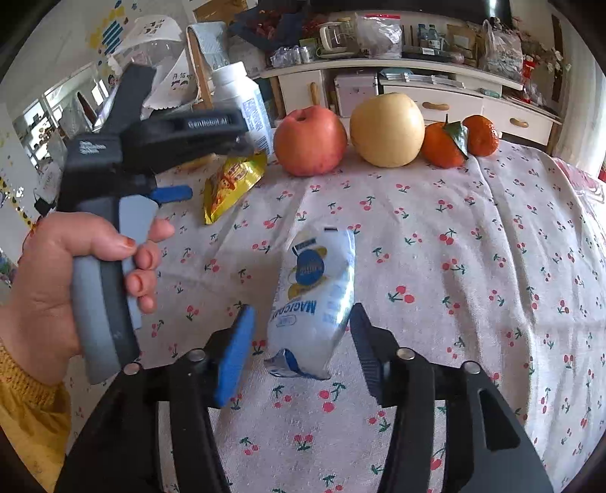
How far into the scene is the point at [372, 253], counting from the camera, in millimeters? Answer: About 164 millimeters.
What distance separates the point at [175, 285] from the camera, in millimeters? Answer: About 184 millimeters.
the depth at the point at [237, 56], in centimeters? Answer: About 100.6 centimeters.
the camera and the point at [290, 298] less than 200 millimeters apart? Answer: Yes.
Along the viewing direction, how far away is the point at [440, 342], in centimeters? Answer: About 11.5 centimeters.
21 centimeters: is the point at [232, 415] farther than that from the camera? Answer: No.
